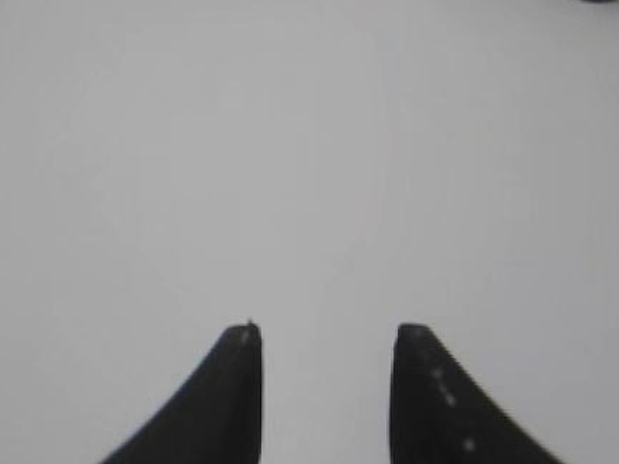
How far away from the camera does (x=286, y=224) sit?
39.6 centimetres

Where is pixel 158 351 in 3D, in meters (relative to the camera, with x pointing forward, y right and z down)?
(0.353, -0.074, 0.059)

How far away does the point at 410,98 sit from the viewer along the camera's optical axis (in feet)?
1.487

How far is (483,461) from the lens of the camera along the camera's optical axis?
0.259ft

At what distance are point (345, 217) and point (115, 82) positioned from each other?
0.184 metres

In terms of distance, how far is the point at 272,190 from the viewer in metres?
0.411

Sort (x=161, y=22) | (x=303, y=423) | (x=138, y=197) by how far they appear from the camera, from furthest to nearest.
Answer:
(x=161, y=22), (x=138, y=197), (x=303, y=423)

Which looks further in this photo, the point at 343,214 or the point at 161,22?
the point at 161,22

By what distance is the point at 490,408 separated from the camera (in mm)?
91

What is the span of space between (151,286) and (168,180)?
7.2 cm

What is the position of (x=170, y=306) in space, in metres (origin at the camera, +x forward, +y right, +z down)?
(0.367, -0.072, 0.038)

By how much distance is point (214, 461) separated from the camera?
0.080 metres

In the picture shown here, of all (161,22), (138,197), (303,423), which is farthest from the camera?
(161,22)

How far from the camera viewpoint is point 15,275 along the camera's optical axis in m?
0.376

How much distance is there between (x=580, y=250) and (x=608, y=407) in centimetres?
8.7

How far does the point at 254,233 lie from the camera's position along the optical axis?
0.393m

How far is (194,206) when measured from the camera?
1.325 ft

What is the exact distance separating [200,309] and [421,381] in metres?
0.278

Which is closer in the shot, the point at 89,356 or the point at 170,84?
the point at 89,356

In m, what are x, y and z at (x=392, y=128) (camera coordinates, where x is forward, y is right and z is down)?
(0.438, 0.052, -0.065)

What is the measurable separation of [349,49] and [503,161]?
13.7 centimetres

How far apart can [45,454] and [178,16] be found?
31.2 centimetres

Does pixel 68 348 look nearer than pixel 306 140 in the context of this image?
Yes
